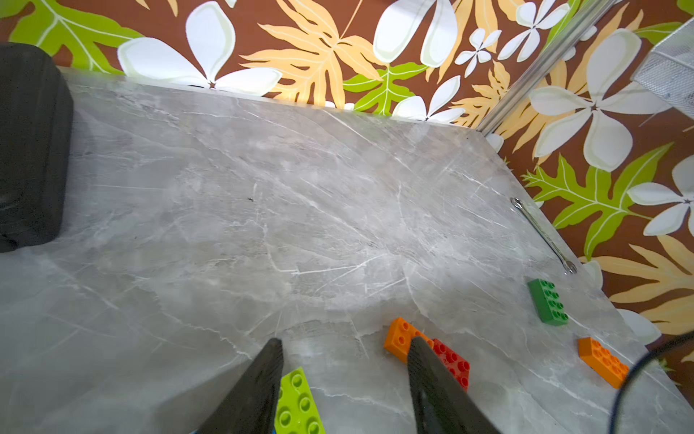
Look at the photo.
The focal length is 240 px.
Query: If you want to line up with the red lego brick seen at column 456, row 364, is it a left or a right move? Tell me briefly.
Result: Looks like right.
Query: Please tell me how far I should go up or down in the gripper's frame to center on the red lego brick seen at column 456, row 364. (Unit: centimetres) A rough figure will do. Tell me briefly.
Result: Target offset 17 cm down.
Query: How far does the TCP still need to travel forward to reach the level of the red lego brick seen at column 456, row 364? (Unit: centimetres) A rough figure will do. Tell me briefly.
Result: About 11 cm, forward only.
